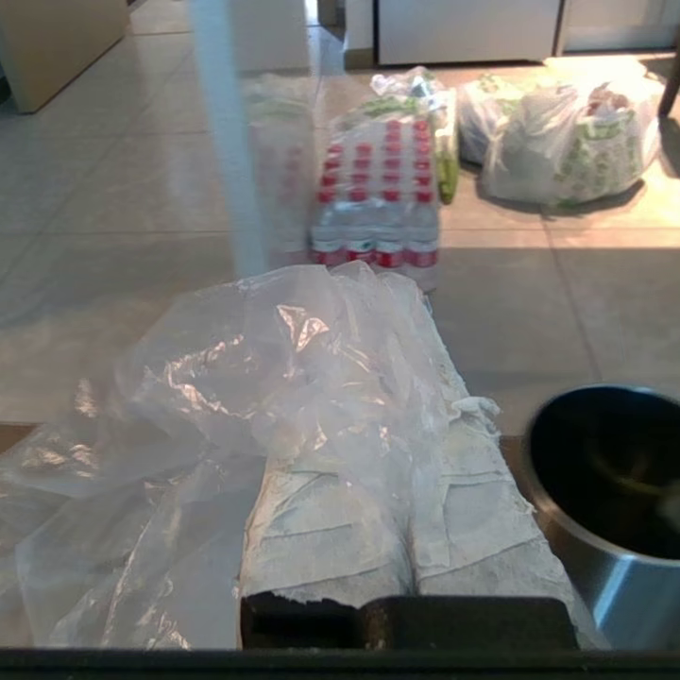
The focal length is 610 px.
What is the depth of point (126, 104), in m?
2.20
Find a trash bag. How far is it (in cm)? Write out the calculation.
Location: (573, 149)
Edge pixels: (492, 141), (659, 141)
Size in pixels = 659 − 492 = 167 px
Actual size ≈ 37.8 cm
Depth = focal length × actual size / size in pixels = 610 × 37.8 / 167 = 138.1 cm
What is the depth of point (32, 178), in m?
1.77
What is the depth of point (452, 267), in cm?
130.2
